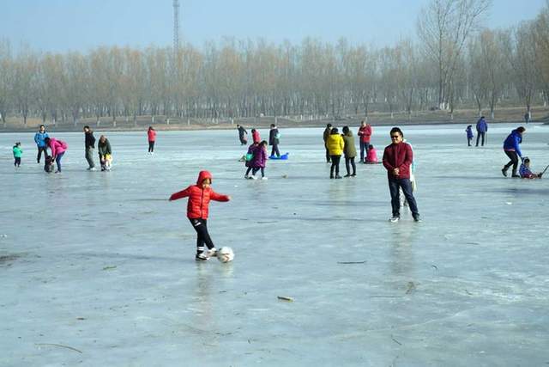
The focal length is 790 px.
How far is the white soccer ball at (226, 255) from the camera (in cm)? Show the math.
Edge pixels: (216, 254), (234, 254)
Actual span ≈ 20.3 cm
Span in the image = 234 - 216 = 18 px
Distance = focal length · actual span / span in the image = 790 · 20.3 / 18 = 890.9 cm
